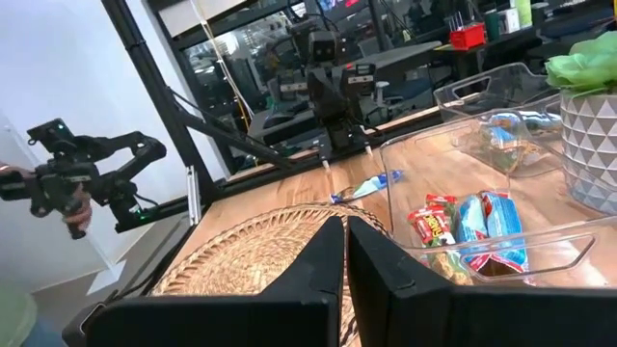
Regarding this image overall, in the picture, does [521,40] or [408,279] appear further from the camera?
[521,40]

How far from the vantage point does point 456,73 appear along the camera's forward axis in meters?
2.430

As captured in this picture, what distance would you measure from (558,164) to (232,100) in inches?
141.77

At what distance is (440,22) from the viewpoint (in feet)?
11.070

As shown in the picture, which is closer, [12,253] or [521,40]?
[521,40]

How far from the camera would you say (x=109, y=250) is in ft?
9.171

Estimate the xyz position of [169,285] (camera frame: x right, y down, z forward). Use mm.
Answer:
(-228, 174, 482)

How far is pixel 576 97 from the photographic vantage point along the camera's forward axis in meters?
0.303

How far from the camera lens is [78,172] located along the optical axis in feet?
2.396

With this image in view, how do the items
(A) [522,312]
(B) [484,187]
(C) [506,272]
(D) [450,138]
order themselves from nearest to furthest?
1. (A) [522,312]
2. (C) [506,272]
3. (B) [484,187]
4. (D) [450,138]

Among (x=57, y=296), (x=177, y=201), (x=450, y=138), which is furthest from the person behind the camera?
(x=57, y=296)

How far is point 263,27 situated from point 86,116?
78.41 inches

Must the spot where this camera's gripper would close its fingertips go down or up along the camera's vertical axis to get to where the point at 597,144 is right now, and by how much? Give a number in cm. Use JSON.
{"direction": "up", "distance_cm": 4.8}

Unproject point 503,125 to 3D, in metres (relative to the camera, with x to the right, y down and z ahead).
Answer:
(0.307, -0.079, 0.507)

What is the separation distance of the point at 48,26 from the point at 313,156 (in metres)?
3.297

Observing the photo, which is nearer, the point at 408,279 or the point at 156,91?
the point at 408,279

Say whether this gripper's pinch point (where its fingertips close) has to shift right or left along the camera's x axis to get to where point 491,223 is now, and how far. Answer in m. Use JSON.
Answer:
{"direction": "right", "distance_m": 0.175}

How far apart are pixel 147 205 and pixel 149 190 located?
2779mm

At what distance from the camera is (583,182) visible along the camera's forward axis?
1.091 ft

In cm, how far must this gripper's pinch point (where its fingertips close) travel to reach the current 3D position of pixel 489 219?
28.9

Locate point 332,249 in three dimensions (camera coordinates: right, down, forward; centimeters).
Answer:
(0.4, 1.9, 7.7)

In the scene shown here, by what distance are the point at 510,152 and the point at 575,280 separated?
24.6 centimetres

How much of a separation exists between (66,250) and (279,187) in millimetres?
2920

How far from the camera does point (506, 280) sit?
282 mm

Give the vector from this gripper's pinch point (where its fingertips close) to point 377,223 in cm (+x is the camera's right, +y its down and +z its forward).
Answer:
(7.7, 5.2, 33.6)

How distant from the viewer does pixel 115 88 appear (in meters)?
3.182

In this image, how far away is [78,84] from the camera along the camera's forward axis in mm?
2861
